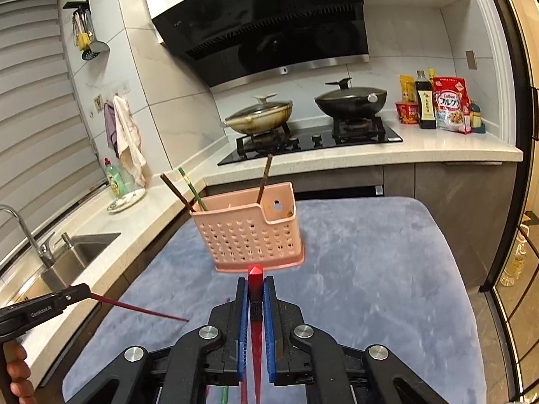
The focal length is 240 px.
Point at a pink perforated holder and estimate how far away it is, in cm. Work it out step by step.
Pixel: (243, 232)
Endpoints: (203, 239), (298, 222)
Size in pixels = sqrt((298 - 203)**2 + (239 - 222)**2) = 97 px
Actual size ~ 18.2 cm
Distance = focal length * actual size / size in pixels = 240 * 18.2 / 97 = 45.0 cm
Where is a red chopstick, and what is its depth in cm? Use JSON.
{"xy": [95, 297], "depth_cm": 23.9}
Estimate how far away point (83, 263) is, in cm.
80.2
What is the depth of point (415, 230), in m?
0.431
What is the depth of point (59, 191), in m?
0.849
